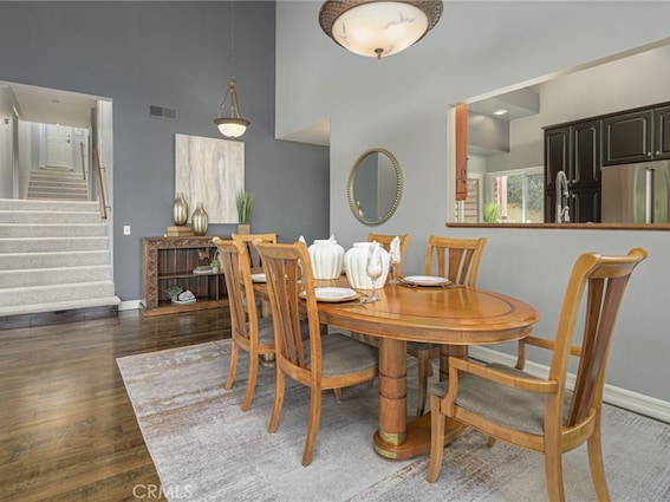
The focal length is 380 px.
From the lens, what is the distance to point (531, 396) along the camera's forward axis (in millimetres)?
1494

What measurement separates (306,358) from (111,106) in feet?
15.3

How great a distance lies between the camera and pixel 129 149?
16.0ft

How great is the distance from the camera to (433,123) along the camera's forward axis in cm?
358

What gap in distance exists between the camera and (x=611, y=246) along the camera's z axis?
2490 millimetres

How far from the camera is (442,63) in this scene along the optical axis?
3.49 metres

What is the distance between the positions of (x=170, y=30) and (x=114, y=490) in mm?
5624

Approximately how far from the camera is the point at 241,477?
64.4 inches

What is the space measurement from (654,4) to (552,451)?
8.53 feet

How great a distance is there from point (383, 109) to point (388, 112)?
10 cm

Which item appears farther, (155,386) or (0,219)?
(0,219)

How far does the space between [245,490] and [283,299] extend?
0.80m

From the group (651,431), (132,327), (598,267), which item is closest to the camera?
(598,267)

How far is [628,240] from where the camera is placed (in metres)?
2.42

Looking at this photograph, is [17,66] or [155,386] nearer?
[155,386]

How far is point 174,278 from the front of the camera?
5083mm

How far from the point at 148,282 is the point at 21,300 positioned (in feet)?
4.32

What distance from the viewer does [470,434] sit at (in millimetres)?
2046

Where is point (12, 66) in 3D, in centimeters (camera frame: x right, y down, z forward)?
(-366, -209, 418)

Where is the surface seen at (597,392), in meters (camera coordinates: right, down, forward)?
(0.96, 0.52, 1.43)

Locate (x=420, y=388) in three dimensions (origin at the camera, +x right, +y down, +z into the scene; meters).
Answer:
(0.48, 0.78, 2.19)

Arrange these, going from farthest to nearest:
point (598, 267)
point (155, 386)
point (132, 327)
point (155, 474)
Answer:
point (132, 327)
point (155, 386)
point (155, 474)
point (598, 267)

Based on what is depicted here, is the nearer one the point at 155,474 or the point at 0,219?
the point at 155,474
